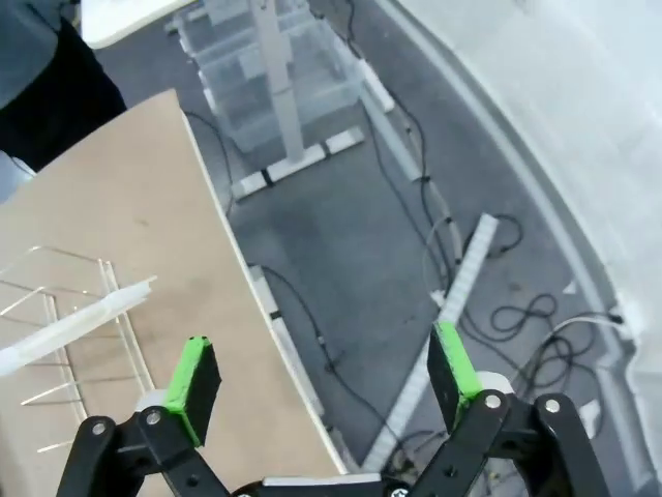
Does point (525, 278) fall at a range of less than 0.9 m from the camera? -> no
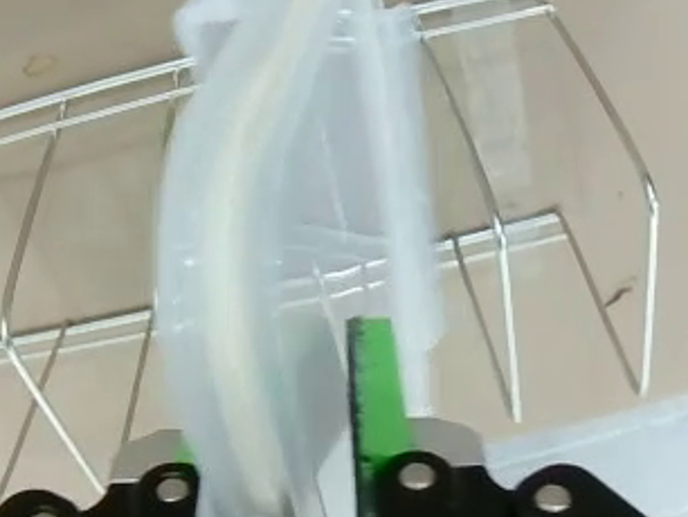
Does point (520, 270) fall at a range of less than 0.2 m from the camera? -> no
